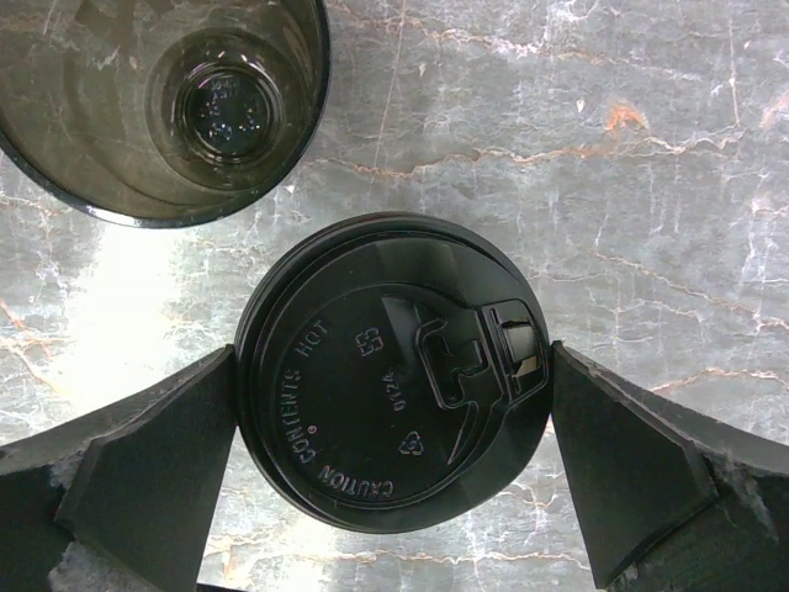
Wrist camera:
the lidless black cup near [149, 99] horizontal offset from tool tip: 10.0 centimetres left
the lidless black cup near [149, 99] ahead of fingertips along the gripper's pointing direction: 11.6 centimetres
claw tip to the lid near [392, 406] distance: 1.7 centimetres
